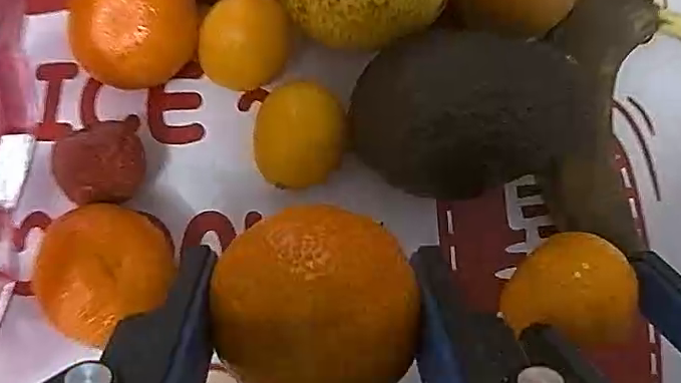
depth to the orange @ (316, 291): 98mm
the dark avocado @ (455, 114) measured width: 55mm
dist the dark avocado @ (455, 114) to the orange @ (316, 291): 101mm
the dark avocado @ (455, 114) distance from viewpoint: 184mm
